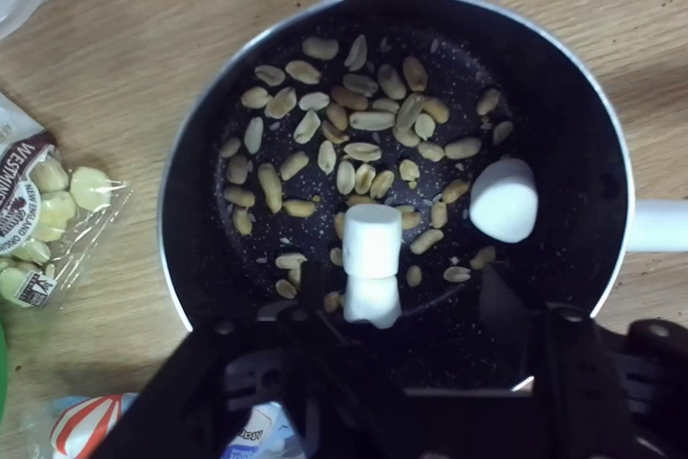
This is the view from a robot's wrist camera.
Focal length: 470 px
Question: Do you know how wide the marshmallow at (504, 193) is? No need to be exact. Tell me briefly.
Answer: That'd be about 0.03 metres.

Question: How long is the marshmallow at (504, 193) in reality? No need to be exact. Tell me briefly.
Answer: Best guess, 0.04 metres.

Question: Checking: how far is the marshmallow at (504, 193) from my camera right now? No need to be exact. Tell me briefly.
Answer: I'd estimate 0.19 metres.

